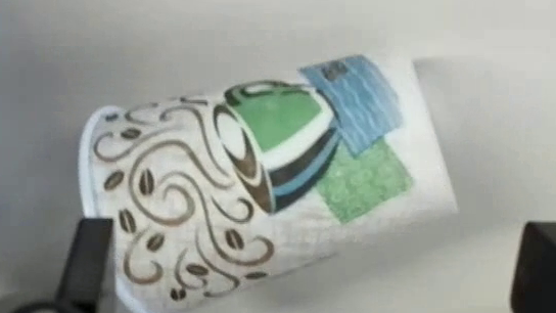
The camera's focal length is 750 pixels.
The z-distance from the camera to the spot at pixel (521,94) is 0.29 m.
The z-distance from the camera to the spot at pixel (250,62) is 0.30 m.
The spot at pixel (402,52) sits 0.29 m from the camera.
